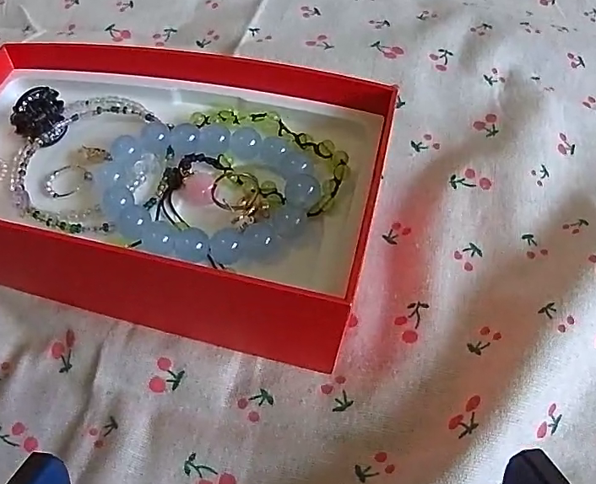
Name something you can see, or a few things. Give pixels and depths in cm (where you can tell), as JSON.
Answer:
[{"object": "red box", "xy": [133, 280], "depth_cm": 15.5}, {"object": "blue bead bracelet", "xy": [192, 242]}, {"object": "green bead bracelet", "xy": [327, 153]}, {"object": "black hair clip", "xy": [36, 109], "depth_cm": 18.6}]

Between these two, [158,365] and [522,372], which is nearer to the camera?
[522,372]

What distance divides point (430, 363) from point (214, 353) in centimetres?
7.8

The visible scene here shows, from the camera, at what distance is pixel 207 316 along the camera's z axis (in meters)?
0.165

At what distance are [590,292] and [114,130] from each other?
0.194 m

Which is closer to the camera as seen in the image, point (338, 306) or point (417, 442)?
point (338, 306)

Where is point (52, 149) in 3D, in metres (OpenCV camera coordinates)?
(-0.097, -0.039, 0.190)

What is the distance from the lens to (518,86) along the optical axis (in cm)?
25.1

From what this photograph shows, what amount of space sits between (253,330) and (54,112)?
120 millimetres

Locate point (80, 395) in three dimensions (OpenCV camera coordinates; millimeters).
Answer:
(-81, 55, 175)

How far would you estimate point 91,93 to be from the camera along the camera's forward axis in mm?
202

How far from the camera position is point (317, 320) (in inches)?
5.80

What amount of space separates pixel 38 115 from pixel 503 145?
204 mm

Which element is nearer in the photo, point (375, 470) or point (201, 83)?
point (375, 470)

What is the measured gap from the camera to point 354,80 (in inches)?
7.19

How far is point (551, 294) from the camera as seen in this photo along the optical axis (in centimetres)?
17.8

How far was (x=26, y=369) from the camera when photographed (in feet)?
0.588

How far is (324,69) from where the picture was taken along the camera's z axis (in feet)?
0.832
